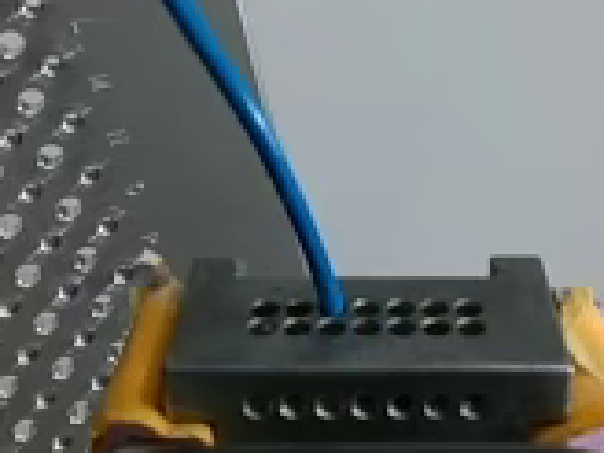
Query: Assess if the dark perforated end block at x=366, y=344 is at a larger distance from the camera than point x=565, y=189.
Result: No
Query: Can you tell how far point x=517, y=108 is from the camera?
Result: About 1.132 m from the camera.
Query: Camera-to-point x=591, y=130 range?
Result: I'd say 1.169 m.
